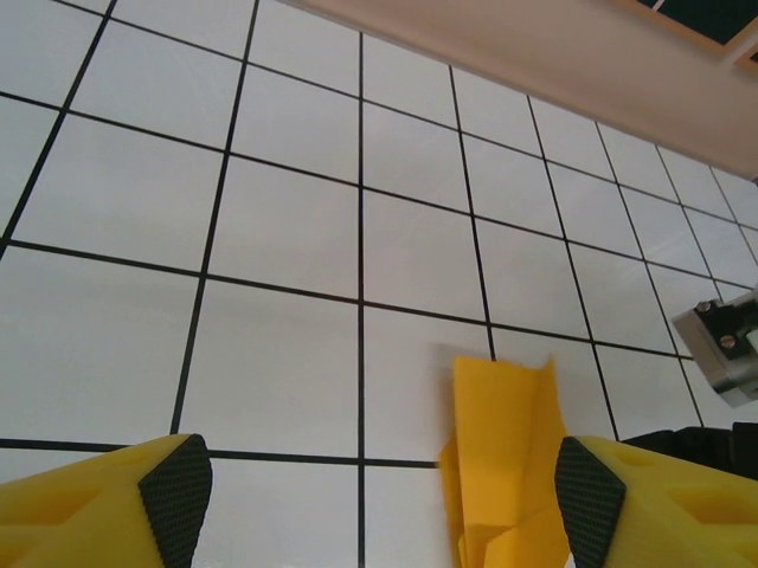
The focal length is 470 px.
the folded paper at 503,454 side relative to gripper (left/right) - Right.
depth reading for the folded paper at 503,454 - 29.0 centimeters.
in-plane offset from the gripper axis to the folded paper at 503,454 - 7.7 centimeters to the right / 15.0 centimeters down.
